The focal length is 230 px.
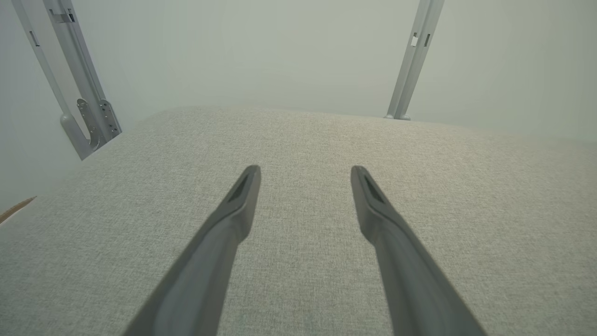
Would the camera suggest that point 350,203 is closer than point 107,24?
Yes

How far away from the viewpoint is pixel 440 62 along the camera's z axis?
25.96 inches

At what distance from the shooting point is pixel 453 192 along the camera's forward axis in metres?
0.254

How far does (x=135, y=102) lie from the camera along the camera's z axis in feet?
2.266

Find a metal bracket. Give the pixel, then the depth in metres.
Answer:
(93, 121), 0.681 metres

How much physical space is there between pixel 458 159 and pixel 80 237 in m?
0.427

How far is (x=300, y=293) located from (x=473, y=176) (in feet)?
0.840

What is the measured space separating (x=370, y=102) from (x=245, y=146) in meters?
0.554

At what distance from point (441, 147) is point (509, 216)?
5.06 inches

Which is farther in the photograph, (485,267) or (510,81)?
(510,81)

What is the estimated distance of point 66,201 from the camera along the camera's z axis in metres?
0.218

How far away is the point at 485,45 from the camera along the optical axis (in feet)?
2.051

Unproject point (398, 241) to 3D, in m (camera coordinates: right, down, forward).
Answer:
(0.032, 0.025, 0.073)

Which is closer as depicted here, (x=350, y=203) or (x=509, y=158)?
(x=350, y=203)

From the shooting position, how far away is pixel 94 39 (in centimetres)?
58.1

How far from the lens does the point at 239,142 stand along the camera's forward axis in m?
0.311

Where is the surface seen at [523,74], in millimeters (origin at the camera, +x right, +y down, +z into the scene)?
(702, -276, 682)

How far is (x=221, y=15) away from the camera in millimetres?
565
